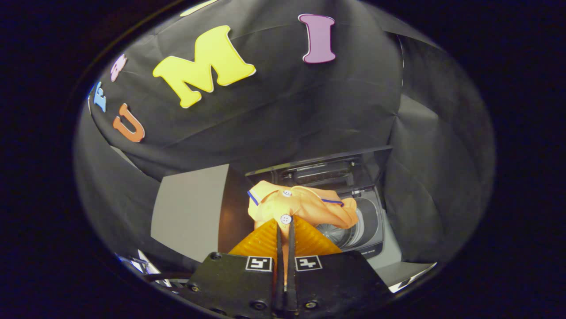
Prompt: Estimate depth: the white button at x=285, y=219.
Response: 4.8 inches

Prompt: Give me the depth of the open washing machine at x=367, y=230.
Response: 15.1 inches

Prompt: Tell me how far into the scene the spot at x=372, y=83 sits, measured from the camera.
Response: 17.9 inches

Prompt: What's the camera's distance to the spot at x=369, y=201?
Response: 15.8 inches

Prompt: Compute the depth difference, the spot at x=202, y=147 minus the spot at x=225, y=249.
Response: 19.3 inches

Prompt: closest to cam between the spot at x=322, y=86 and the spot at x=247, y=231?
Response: The spot at x=247, y=231

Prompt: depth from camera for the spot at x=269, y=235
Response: 3.9 inches

